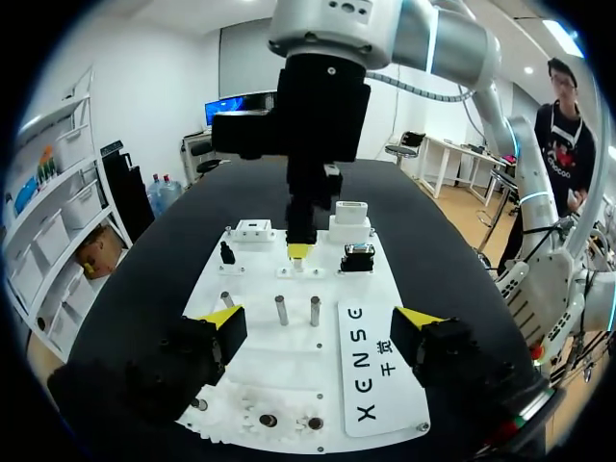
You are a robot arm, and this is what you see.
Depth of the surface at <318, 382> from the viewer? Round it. It's 14 cm away.
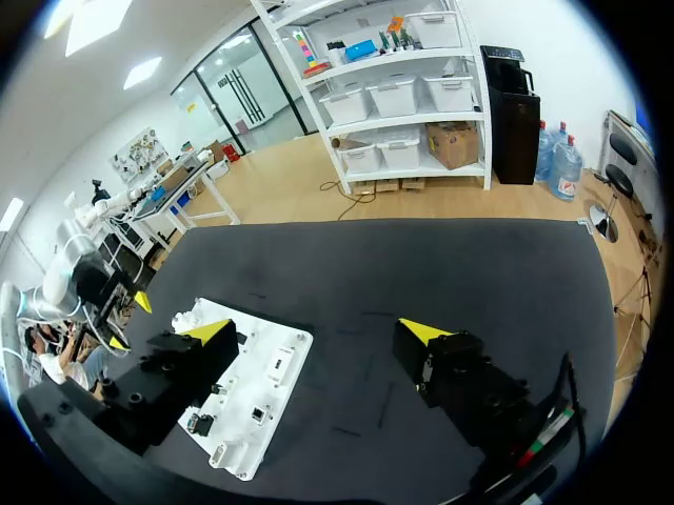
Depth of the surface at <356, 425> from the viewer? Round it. It's 19 cm away.
